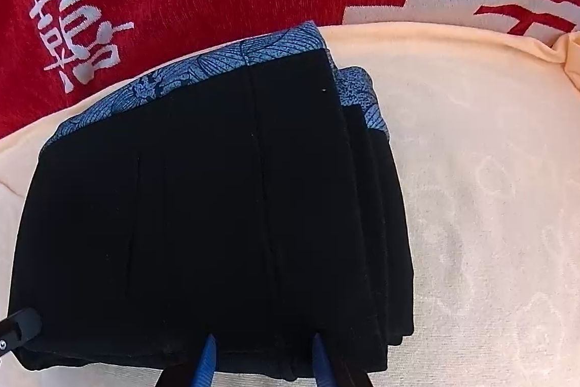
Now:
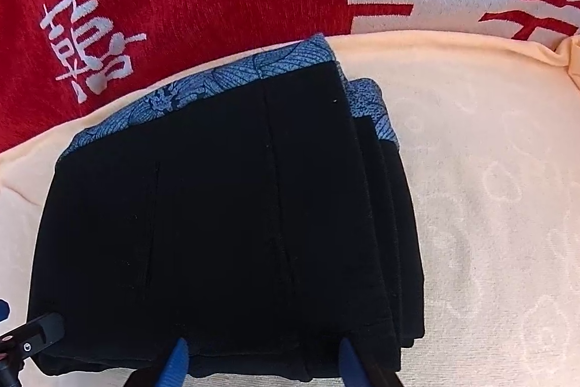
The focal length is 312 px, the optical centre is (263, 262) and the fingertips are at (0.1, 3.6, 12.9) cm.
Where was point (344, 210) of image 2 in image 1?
[330, 200]
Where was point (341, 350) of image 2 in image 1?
[314, 346]
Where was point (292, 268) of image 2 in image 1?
[274, 261]
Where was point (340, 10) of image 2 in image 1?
[332, 0]
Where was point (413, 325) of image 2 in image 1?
[401, 322]
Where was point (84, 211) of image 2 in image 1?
[65, 202]
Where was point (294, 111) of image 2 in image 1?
[281, 98]
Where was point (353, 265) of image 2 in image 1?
[339, 258]
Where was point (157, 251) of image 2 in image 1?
[136, 243]
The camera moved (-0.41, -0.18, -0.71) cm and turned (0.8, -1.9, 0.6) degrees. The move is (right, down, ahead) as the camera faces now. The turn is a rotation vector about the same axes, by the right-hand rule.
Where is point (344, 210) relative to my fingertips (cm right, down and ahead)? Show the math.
Match in image 1: (330, 200)
Lens distortion: small
Corrected for the turn = (330, 200) rotated by (-0.8, 1.9, -0.6) degrees = (340, 203)
Shift in y = 203 − 210 = -7 px, too small to triangulate
Depth by eye ≈ 13.4 cm
Right of the camera = (x − centre x) × depth / focal length = (344 − 263) × 13.4 / 312 = 3.5 cm
Down from the camera = (y − centre y) × depth / focal length = (210 − 262) × 13.4 / 312 = -2.2 cm
Offset = (right, down, depth) − fingertips = (3.5, -2.2, 13.4) − (0.1, 3.6, 12.9) = (3.4, -5.8, 0.5) cm
Between the fingers? no
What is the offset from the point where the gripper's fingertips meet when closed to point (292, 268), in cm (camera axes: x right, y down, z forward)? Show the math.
Match in image 1: (274, 261)
Lens distortion: small
Corrected for the turn = (274, 261) rotated by (-0.8, 1.9, -0.6) degrees = (284, 265)
Shift in x = 284 − 292 = -8 px, too small to triangulate
Depth by eye ≈ 13.4 cm
Right of the camera = (x − centre x) × depth / focal length = (292 − 263) × 13.4 / 312 = 1.2 cm
Down from the camera = (y − centre y) × depth / focal length = (268 − 262) × 13.4 / 312 = 0.3 cm
Offset = (right, down, depth) − fingertips = (1.2, 0.3, 13.4) − (0.1, 3.6, 12.9) = (1.1, -3.3, 0.5) cm
Between the fingers? no
